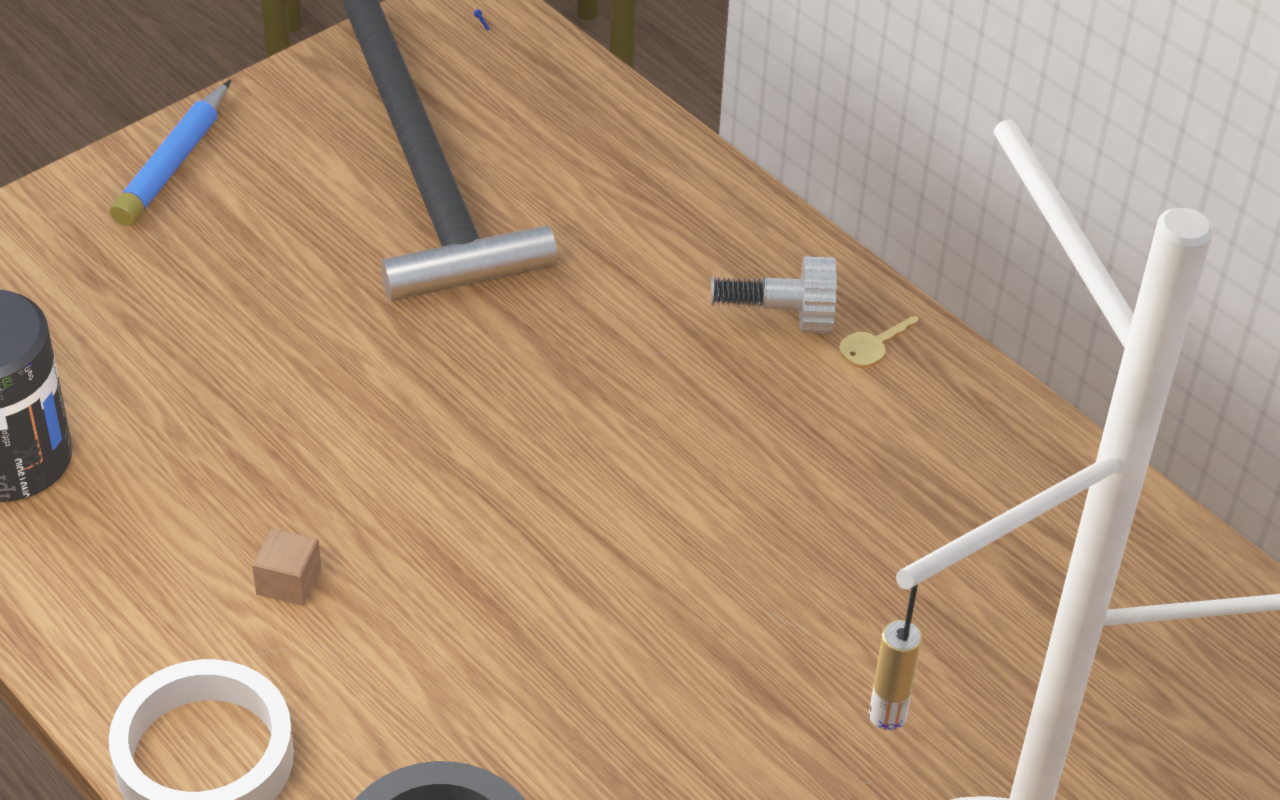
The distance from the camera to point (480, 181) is one hundred sixty-five centimetres.
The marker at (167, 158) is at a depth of one hundred sixty-three centimetres.
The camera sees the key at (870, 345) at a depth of one hundred fifty-five centimetres.
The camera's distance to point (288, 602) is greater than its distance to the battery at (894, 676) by fifty centimetres.
